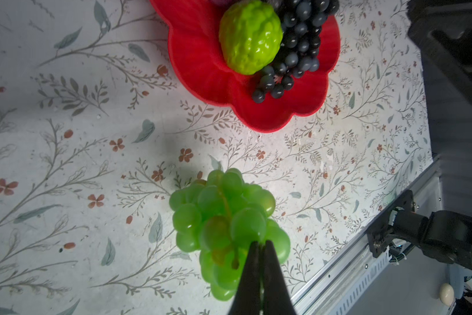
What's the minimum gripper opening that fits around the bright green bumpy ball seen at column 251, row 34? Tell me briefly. About 2.7 inches.
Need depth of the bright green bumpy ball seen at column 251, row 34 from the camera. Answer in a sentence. The camera is 8.0 inches from the bright green bumpy ball seen at column 251, row 34.
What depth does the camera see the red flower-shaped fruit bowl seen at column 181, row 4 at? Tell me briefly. Around 8.4 inches.
